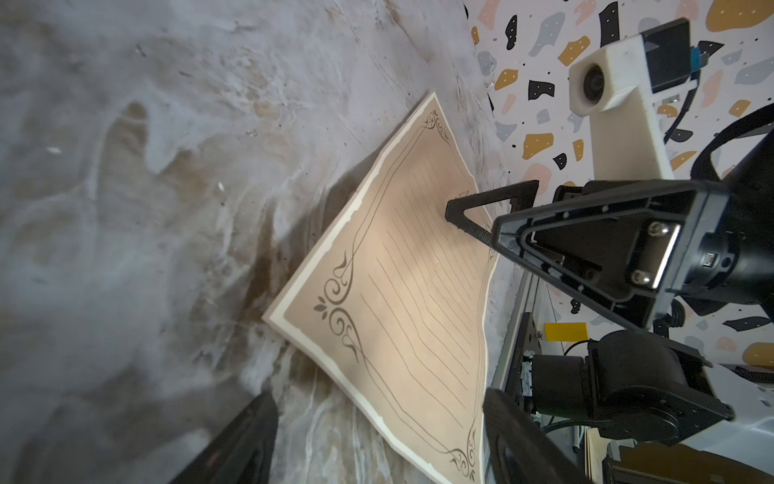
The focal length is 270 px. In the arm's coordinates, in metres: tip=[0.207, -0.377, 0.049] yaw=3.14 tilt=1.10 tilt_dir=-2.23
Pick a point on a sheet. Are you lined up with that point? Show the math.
Sheet: at (380, 306)
Where the gripper would land if it went straight down: (312, 401)
Gap right in the image ≈ 0.040 m
Gap up in the image ≈ 0.041 m
Image right, in the arm's axes = (cos(yaw), sin(yaw)) = (cos(3.14), sin(3.14)) = (-1.000, 0.002)
Image up, in the arm's axes = (-sin(yaw), cos(yaw)) = (-0.002, -1.000)
Move = gap right · image right + gap up · image up = 0.040 · (-1.000, 0.002) + 0.041 · (-0.002, -1.000) = (-0.040, -0.041) m
Goal = tip + move = (0.207, -0.377) + (-0.040, -0.041) = (0.167, -0.418) m
Distance to move = √((-0.040)² + (-0.041)²) = 0.057 m
Lined up (within 0.02 m)? 0.057 ≥ 0.02, so no
